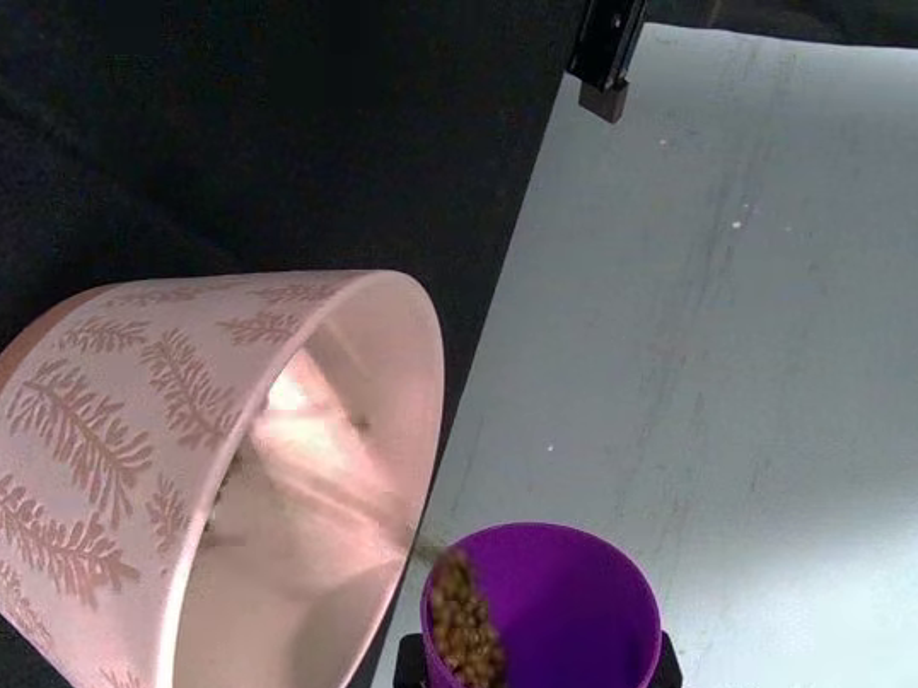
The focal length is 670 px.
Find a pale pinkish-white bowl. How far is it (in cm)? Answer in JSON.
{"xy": [217, 644], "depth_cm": 19.3}
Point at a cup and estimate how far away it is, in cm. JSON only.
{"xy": [574, 606], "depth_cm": 16.5}
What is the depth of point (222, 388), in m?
0.121
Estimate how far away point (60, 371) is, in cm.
13.8
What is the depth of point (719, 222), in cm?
80.2
